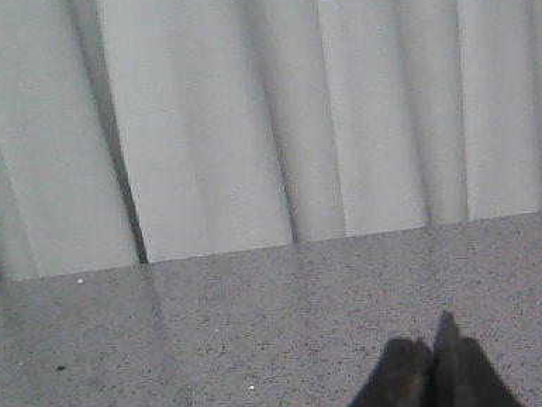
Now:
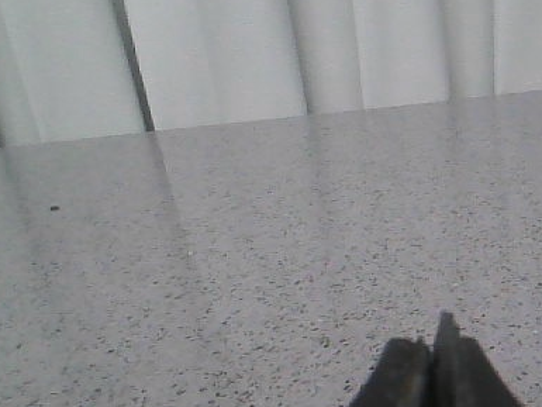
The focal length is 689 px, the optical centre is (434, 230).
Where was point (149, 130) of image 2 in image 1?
[143, 262]
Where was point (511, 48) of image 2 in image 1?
[482, 179]
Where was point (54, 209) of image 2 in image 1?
[60, 368]
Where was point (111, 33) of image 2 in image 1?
[109, 176]
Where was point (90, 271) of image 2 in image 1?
out of view
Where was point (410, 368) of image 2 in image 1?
on the gripper
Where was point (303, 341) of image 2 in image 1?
out of view
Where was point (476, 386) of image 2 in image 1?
on the gripper
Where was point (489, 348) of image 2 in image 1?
out of view
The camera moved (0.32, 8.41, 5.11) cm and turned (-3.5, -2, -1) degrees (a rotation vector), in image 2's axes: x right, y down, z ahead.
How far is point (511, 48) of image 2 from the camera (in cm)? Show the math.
Same point in image 1: (482, 179)
Lens distortion: small
Corrected for the turn = (482, 179) rotated by (3.5, 2, 1) degrees = (508, 137)
Disparity in y = 137 - 48 = 89 px
Pixels from centre = 137 - 230 = -93 px
Depth = (focal length * move down - pixels from centre * move ahead) / disparity = (689 * 8.41 - (-93) * 5.11) / 89 = (5794.49 - (-475.23)) / 89 = 6269.72 / 89 = 70.4 cm
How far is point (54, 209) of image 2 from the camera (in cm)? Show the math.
Same point in image 1: (60, 368)
Lens distortion: small
Corrected for the turn = (60, 368) rotated by (3.5, 2, 1) degrees = (92, 316)
Disparity in y = 316 - 209 = 107 px
Pixels from centre = 316 - 230 = 86 px
Depth = (focal length * move down - pixels from centre * move ahead) / disparity = (689 * 8.41 - 86 * 5.11) / 107 = (5794.49 - 439.46) / 107 = 5355.03 / 107 = 50.0 cm
